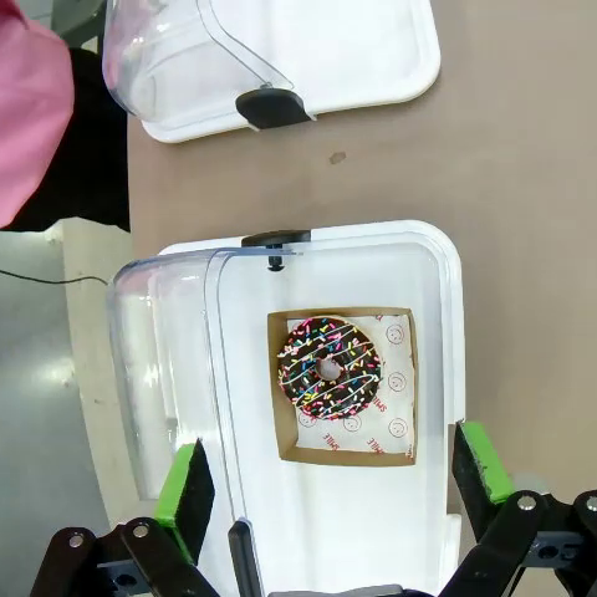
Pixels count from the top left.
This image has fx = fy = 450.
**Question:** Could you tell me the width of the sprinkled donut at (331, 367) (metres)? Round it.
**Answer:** 0.09

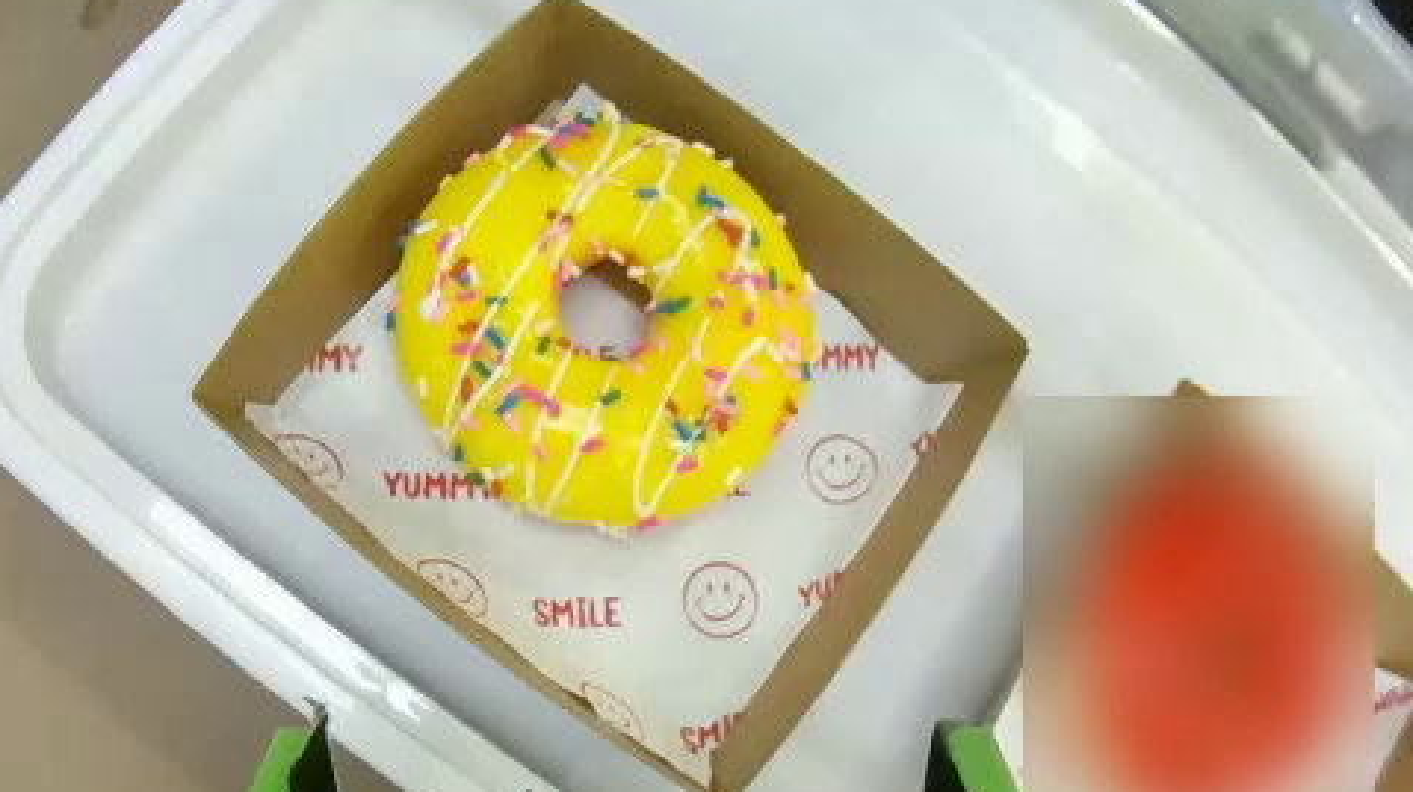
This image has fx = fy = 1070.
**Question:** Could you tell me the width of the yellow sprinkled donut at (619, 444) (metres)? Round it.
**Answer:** 0.09

